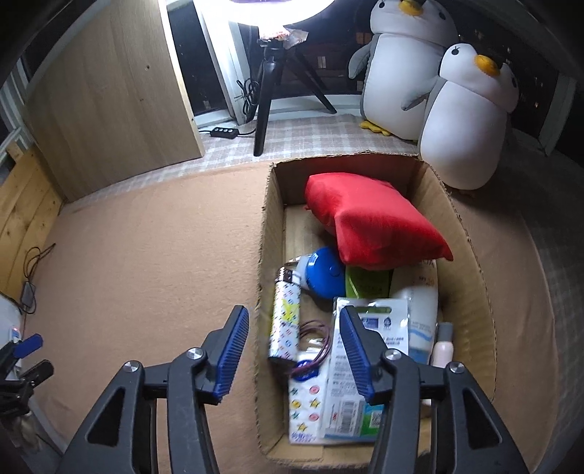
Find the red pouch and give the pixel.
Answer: (372, 222)
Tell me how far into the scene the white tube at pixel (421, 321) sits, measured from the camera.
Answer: The depth of the white tube at pixel (421, 321) is 144mm.
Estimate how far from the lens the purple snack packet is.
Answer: There isn't a purple snack packet in this view.
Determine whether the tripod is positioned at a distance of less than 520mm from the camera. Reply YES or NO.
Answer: YES.
